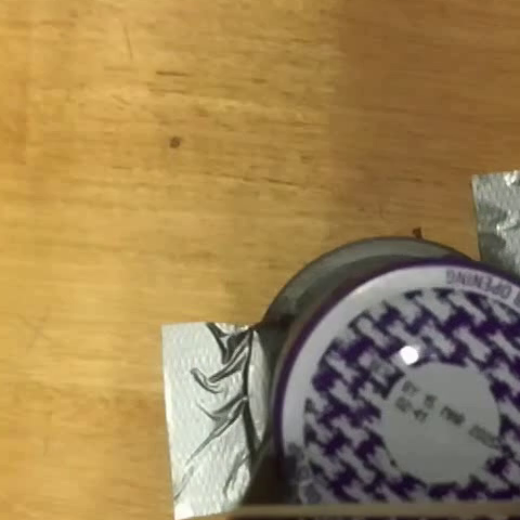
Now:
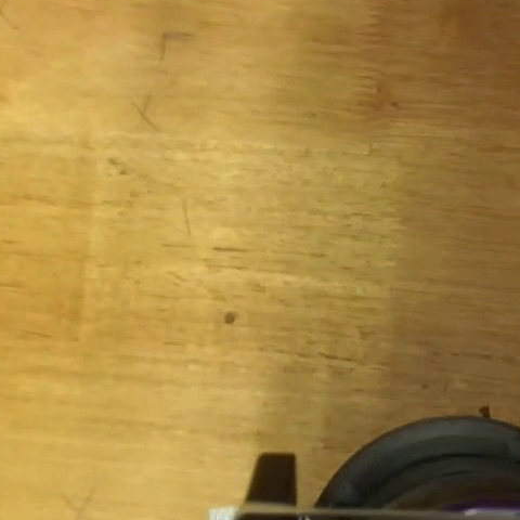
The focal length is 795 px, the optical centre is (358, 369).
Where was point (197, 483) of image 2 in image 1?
[150, 302]
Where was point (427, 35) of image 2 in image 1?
out of view
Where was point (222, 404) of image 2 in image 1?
[171, 226]
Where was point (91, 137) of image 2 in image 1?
out of view
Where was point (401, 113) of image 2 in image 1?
out of view
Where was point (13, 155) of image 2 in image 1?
out of view
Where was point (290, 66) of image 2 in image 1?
out of view
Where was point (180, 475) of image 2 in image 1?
[132, 293]
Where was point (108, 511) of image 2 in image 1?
[65, 329]
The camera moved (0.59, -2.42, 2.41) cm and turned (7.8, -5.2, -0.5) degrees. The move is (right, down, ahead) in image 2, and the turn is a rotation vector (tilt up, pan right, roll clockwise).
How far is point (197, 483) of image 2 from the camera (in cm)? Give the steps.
In image 1: (150, 302)
Lens distortion: small
With the camera's turn undone = (150, 302) rotated by (-7.8, 5.2, 0.5) degrees = (226, 409)
Disparity in y = 409 - 483 = -74 px
Pixels from centre = 409 - 369 = 40 px
Depth = (focal length * move down - pixels from centre * move ahead) / disparity = (795 * (-2.42) - 40 * 2.41) / (-74) = (-1923.9 - 96.4) / (-74) = -2020.3 / (-74) = 27.3 cm
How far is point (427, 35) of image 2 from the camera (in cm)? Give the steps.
In image 1: out of view, so can't triangulate
Depth ≈ 27.6 cm
